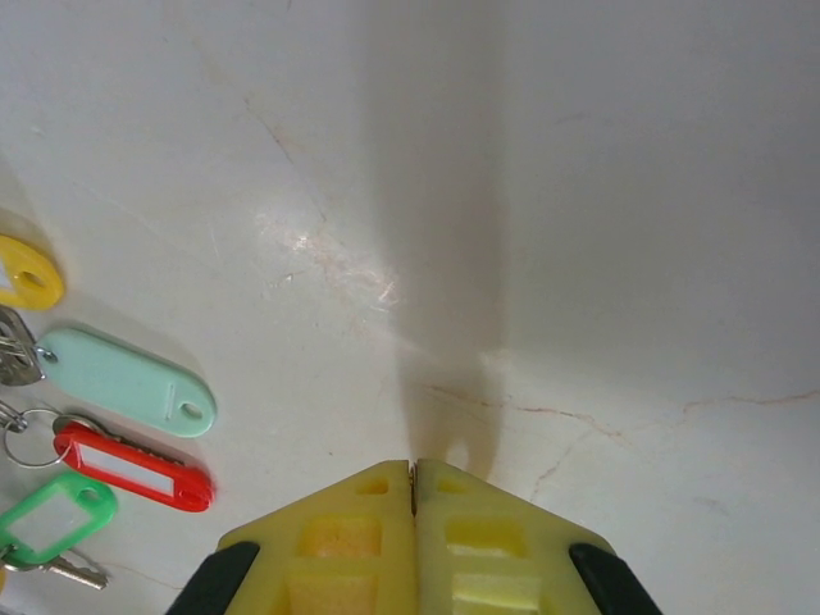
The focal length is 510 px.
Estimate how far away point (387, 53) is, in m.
0.083
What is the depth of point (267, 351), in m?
0.119
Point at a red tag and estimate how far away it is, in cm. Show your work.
Location: (98, 455)
Edges: (55, 439), (211, 498)
Apparent span = √((211 - 55)² + (498 - 439)²) = 167 px
Physical span ≈ 4.8 cm
Distance from the camera = focal length · physical span / apparent span = 510 · 4.8 / 167 = 14.7 cm
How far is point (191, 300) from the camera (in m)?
0.116
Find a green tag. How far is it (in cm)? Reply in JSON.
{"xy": [74, 505], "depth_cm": 16.0}
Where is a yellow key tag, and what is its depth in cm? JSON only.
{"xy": [30, 278], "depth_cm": 12.0}
